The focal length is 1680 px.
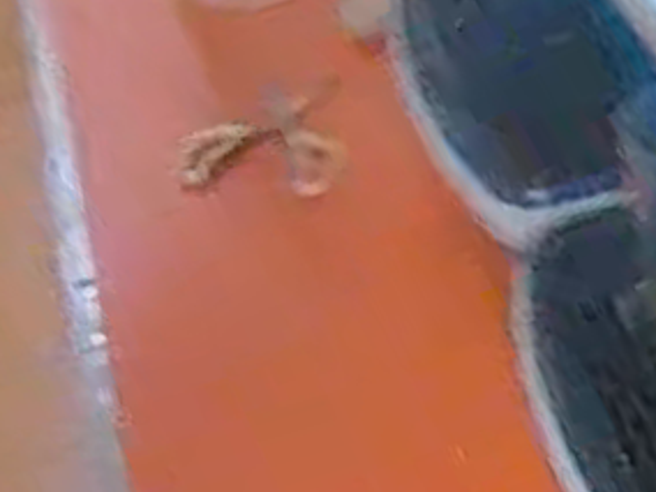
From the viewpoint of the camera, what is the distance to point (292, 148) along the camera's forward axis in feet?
3.556

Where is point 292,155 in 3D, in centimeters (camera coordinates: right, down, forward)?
(-2.3, -5.8, 108.4)

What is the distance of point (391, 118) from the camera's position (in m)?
1.076

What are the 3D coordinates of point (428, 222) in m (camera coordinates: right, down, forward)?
(0.065, -0.015, 1.078)

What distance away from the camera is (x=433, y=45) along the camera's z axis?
3.484 feet

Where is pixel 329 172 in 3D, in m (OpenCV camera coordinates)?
(0.001, -0.048, 1.089)

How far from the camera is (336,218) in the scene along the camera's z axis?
3.573ft

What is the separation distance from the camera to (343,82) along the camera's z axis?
3.504 feet

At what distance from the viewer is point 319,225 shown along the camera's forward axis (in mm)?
1092

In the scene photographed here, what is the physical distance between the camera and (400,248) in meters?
1.084

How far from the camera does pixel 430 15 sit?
3.448 feet

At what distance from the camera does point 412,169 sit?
106.9 cm

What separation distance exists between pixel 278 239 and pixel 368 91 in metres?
0.113
